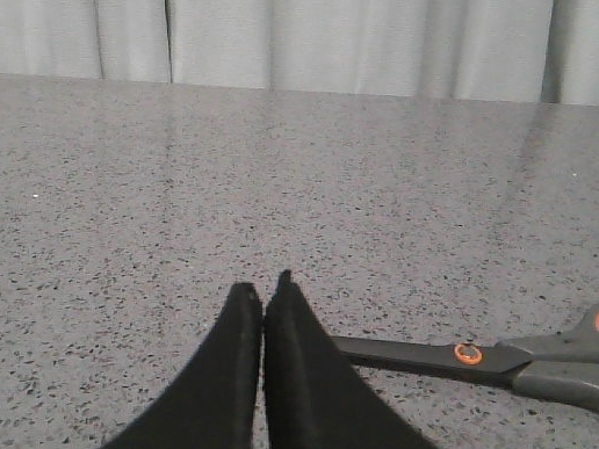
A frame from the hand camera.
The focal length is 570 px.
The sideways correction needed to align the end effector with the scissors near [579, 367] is 12.4 centimeters right.
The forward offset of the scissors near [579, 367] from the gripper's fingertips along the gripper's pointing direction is 8.5 centimeters.
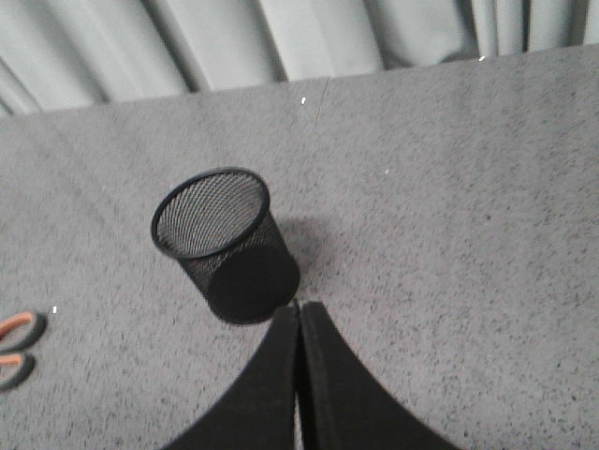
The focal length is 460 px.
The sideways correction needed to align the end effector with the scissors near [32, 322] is 24.3 centimeters left.
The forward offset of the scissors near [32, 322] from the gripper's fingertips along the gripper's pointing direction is 26.4 centimeters.
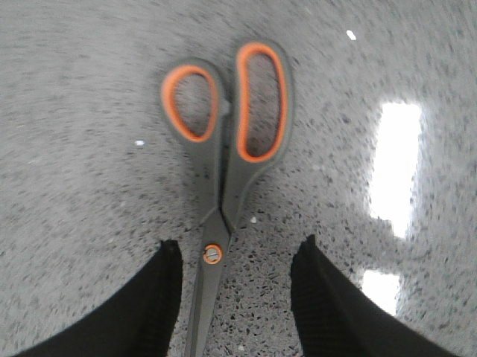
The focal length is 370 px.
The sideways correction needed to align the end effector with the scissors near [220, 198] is 0.8 centimeters left.
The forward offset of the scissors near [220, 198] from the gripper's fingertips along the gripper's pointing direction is 8.5 centimeters.
